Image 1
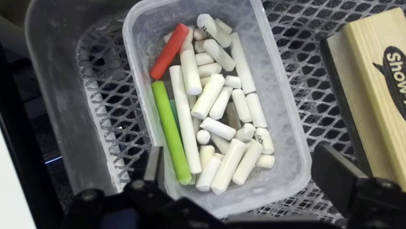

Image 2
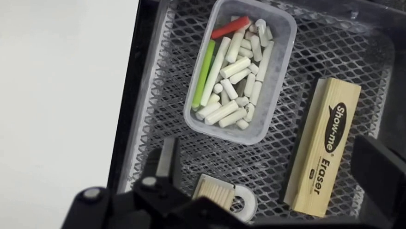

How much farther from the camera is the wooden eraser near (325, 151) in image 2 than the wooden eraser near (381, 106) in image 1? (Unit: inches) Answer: 6.3 in
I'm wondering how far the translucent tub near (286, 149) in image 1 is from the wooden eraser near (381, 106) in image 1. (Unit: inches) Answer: 2.6 in
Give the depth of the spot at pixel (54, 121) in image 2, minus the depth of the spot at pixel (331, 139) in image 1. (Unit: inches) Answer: 1.7 in
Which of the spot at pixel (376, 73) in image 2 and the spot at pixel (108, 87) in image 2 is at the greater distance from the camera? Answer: the spot at pixel (376, 73) in image 2
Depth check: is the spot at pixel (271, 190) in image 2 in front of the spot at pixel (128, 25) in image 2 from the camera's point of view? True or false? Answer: false
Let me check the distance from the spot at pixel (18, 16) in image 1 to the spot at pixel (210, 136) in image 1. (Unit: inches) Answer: 22.6 in
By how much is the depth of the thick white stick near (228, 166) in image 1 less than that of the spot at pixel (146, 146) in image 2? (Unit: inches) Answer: 6.5 in
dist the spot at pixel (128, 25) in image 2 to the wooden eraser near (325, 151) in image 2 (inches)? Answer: 9.5 in
